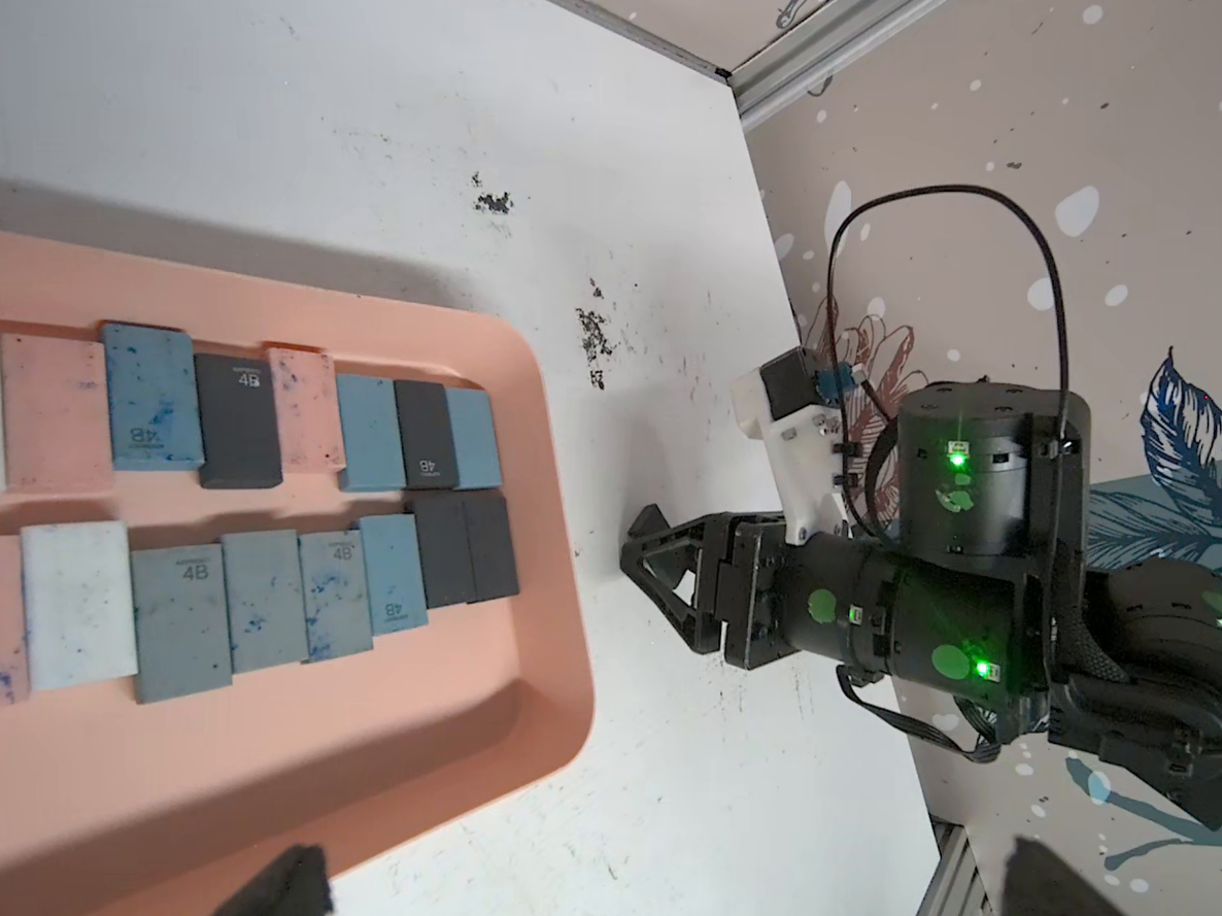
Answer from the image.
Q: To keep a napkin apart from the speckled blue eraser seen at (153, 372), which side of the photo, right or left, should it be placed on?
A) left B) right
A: B)
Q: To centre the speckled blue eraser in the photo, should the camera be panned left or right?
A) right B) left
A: B)
